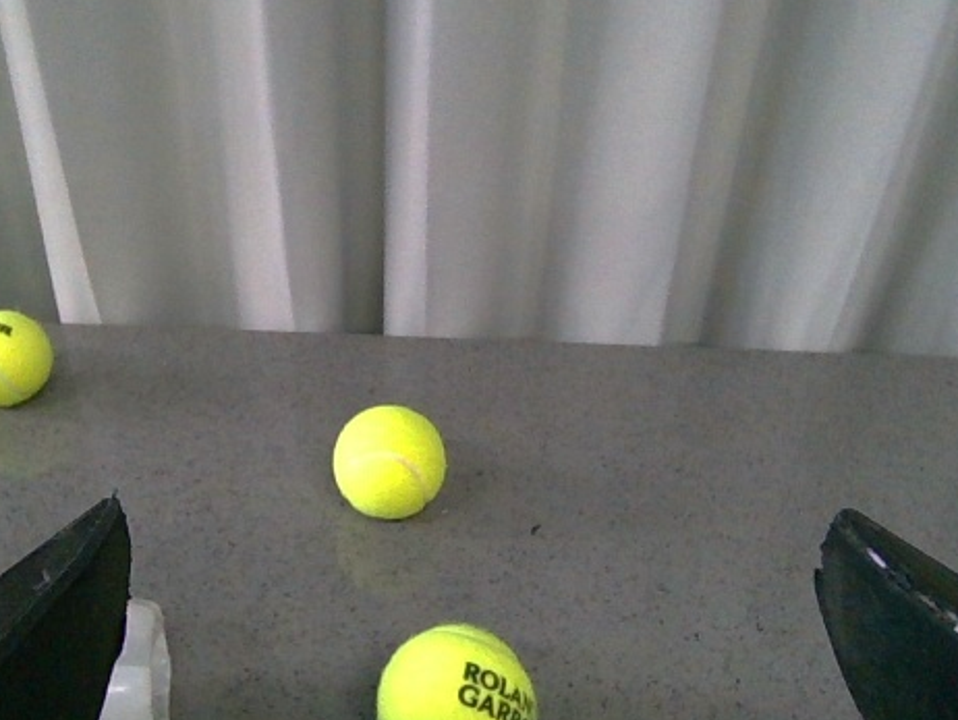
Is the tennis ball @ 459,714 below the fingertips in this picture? Yes.
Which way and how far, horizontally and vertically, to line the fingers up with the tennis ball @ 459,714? 1.8 cm right; 22.2 cm down.
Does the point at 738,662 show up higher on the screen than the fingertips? No.
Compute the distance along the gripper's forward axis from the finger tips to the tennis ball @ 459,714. 13.3 cm.
